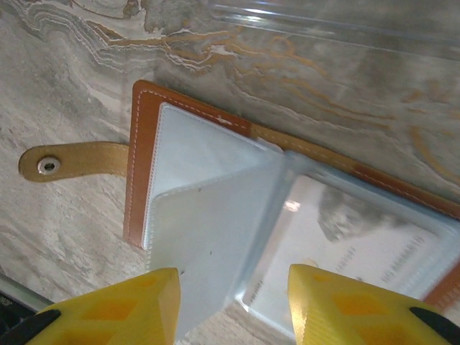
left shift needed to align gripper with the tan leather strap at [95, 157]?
yes

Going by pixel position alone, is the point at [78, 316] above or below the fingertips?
In the photo, the point at [78, 316] is below the fingertips.

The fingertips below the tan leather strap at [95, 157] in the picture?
Yes.

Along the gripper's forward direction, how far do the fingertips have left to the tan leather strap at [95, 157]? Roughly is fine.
3 inches from the fingertips.

